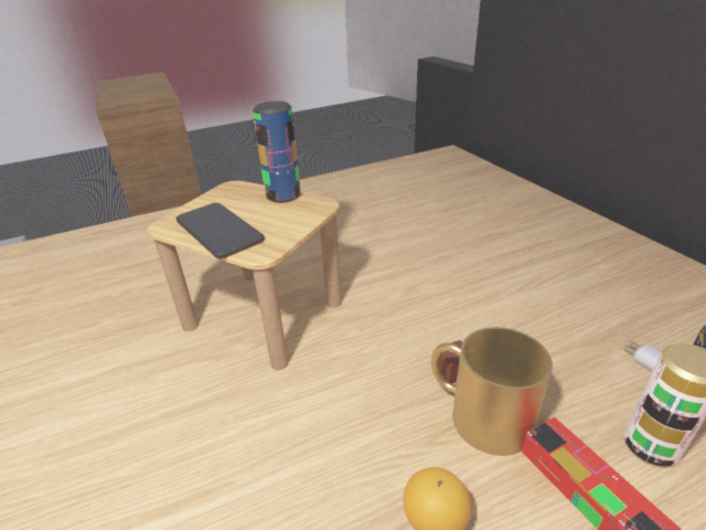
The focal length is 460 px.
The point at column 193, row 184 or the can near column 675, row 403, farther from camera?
point at column 193, row 184
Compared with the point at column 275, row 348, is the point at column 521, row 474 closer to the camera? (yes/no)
Yes
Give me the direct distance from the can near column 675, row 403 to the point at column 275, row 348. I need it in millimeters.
440
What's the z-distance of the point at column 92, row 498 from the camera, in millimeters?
483
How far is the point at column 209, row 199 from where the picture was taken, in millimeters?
685
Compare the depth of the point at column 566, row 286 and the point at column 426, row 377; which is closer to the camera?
point at column 426, row 377
